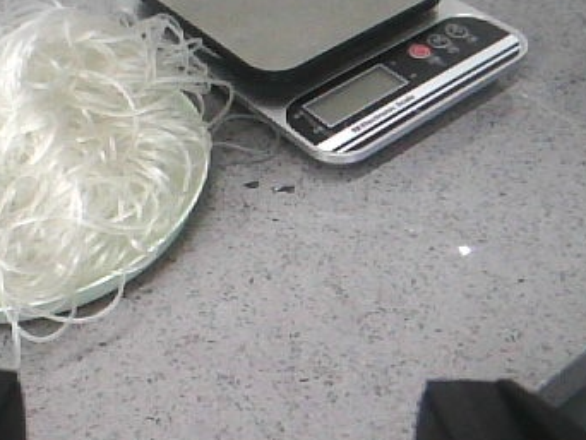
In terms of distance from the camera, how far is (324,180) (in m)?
0.415

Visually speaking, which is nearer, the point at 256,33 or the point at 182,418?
the point at 182,418

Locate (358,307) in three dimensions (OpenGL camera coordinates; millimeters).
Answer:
(28, -37, -359)

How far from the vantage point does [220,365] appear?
33.7cm

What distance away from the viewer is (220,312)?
35.6 cm

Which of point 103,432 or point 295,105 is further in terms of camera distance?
point 295,105

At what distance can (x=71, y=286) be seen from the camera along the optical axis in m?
0.334

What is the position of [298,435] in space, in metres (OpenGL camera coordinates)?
(0.002, -0.081, -0.315)

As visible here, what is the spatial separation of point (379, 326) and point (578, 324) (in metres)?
0.080

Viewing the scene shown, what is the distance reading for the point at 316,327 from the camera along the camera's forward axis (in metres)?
0.351

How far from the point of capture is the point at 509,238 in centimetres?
38.7

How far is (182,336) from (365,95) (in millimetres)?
160

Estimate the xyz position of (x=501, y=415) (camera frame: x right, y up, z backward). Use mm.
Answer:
(25, -23, -102)

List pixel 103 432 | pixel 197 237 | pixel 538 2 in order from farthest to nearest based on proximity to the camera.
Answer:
1. pixel 538 2
2. pixel 197 237
3. pixel 103 432

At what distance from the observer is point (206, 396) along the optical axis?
12.87 inches

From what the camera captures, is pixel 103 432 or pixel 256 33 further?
pixel 256 33

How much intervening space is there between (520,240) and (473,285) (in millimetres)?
36

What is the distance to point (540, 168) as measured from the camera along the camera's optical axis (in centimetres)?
42.1

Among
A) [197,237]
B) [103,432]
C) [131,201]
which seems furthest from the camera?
[197,237]

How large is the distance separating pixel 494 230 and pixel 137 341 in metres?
0.168

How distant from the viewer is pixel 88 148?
34.7 centimetres

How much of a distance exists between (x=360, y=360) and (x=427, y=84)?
0.533 ft

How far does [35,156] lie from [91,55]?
0.211 feet
